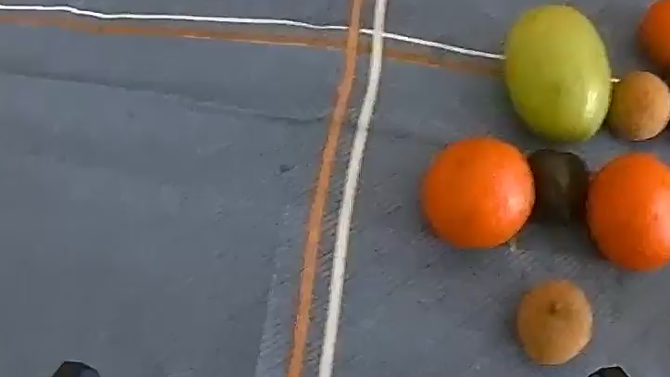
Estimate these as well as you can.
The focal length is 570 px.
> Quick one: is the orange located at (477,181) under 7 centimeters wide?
yes
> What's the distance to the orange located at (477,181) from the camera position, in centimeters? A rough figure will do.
17 centimeters
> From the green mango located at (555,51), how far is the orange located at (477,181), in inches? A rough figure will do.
2 inches
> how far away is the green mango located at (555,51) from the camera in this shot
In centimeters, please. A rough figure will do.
18 centimeters
